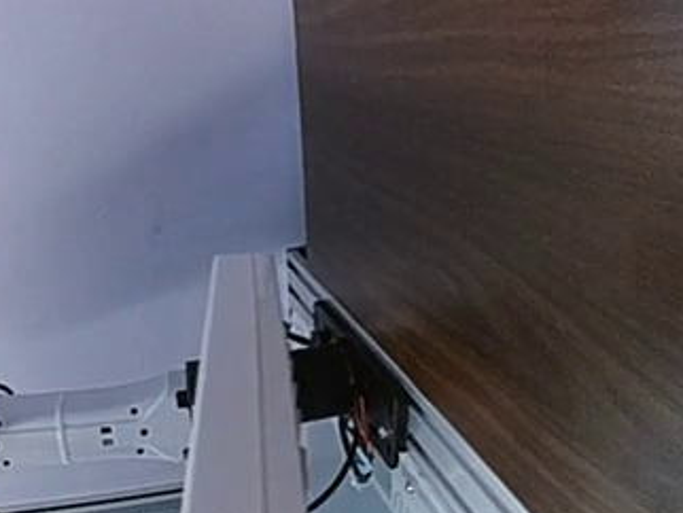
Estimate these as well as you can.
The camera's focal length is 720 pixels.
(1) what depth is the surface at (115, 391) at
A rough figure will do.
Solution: Approx. 0.53 metres.
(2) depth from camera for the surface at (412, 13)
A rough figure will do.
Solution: Approx. 0.43 metres.
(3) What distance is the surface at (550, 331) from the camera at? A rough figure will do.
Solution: Approx. 0.34 metres.
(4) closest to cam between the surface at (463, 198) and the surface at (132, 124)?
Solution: The surface at (463, 198).
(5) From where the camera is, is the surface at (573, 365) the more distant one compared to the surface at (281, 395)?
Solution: Yes.
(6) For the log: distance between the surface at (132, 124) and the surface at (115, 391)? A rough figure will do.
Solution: Approx. 0.28 metres.
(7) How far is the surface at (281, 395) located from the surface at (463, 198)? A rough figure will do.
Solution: Approx. 0.32 metres.
